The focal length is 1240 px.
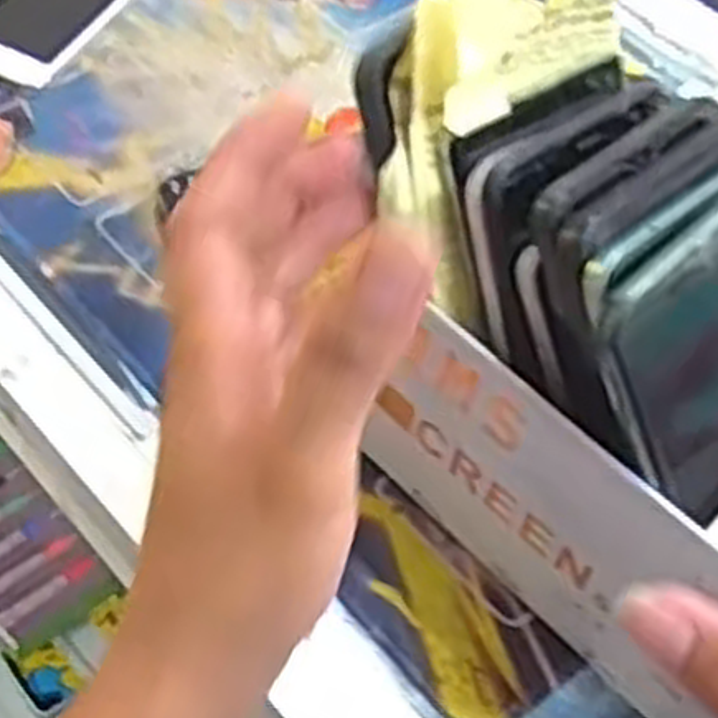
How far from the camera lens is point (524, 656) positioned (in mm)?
430

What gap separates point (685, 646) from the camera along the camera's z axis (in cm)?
32.8

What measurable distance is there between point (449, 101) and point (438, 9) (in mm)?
26

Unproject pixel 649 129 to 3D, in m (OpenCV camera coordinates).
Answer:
(0.082, -0.065, 0.386)

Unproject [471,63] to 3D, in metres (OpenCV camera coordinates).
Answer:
(0.031, -0.083, 0.376)

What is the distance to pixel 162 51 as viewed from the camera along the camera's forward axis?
61.0 centimetres

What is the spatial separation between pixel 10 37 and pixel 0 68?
0.073 ft

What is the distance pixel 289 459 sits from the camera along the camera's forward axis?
304mm

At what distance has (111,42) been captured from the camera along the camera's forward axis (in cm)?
60.7

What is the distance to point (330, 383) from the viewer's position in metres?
0.305

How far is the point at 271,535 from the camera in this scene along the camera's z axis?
0.303 m

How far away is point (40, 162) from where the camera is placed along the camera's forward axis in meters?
0.553

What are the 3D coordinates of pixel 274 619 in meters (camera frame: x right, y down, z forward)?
(-0.021, 0.066, 0.312)

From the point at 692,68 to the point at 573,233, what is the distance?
33.2cm

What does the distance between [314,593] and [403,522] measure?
141 millimetres

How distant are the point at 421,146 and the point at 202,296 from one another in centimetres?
9.0

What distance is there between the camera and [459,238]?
40.0 centimetres
